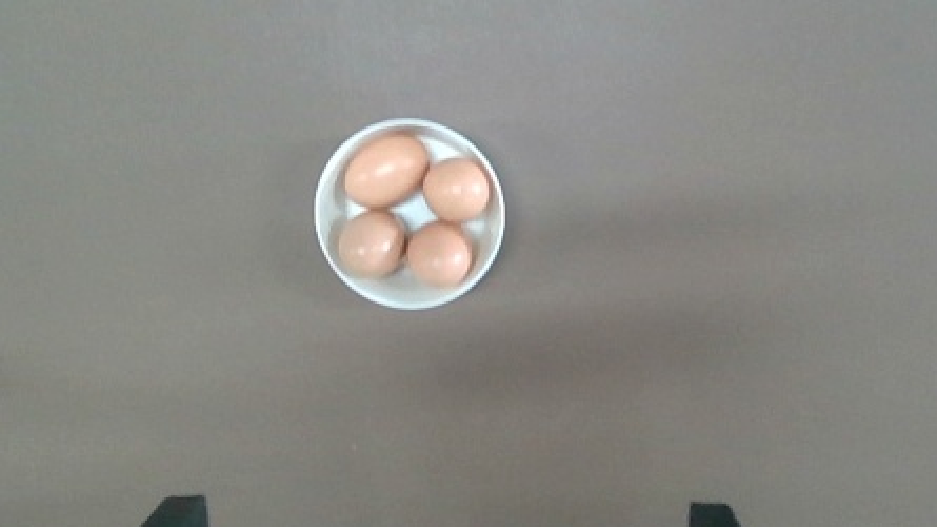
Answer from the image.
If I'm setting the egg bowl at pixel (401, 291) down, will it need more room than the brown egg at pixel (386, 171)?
yes
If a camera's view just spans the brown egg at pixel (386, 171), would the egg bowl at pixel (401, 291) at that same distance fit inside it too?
no
